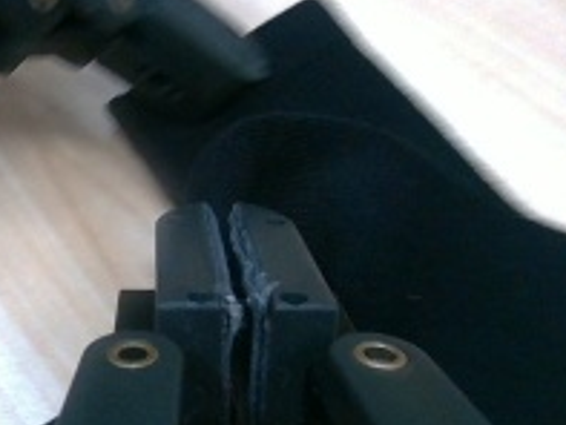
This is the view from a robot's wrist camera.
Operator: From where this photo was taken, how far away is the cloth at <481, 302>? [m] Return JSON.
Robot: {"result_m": 0.144}
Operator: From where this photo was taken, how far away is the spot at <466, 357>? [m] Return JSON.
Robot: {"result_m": 0.137}
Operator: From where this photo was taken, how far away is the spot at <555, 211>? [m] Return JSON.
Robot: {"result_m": 0.175}
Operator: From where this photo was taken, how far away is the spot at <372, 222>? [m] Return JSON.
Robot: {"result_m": 0.151}
